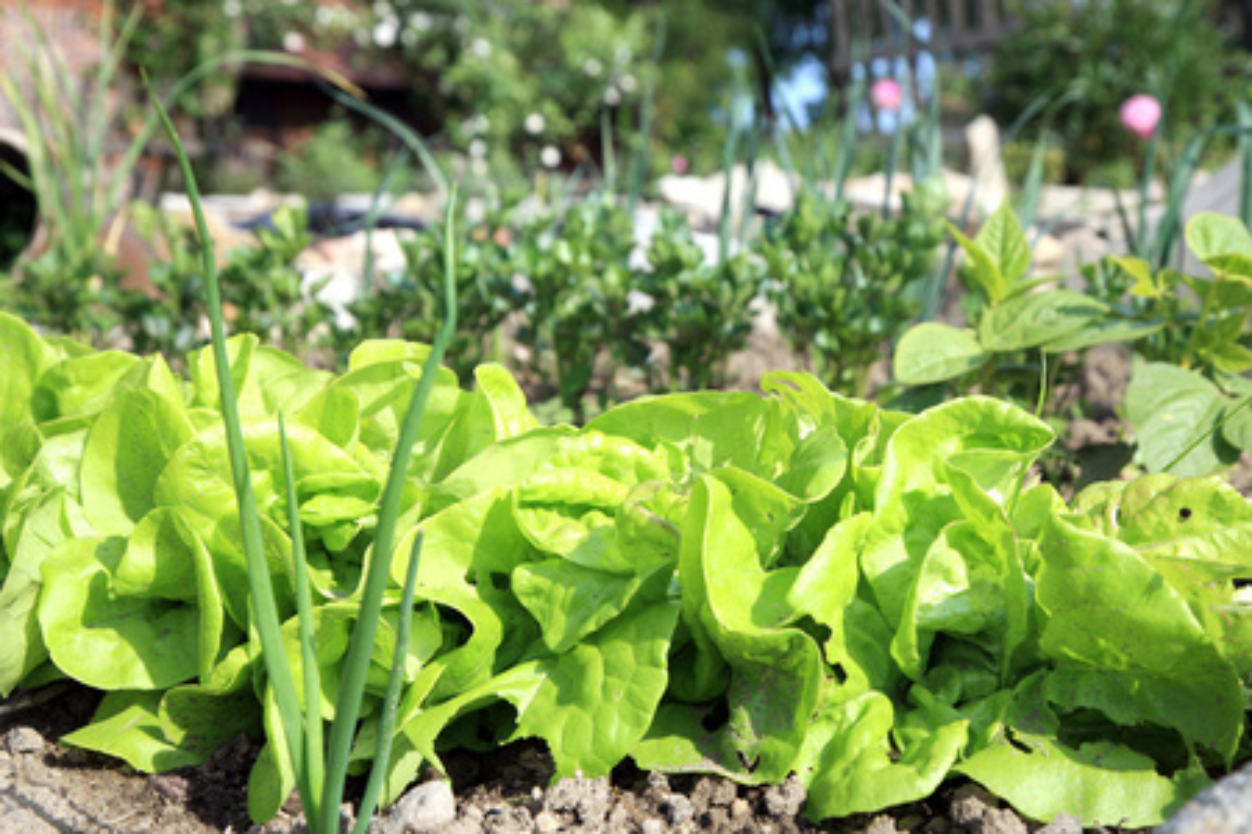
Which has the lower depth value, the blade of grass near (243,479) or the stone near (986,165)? blade of grass
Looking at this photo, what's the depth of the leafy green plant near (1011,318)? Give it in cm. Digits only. 105.6
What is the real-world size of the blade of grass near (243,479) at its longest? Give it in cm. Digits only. 30.9
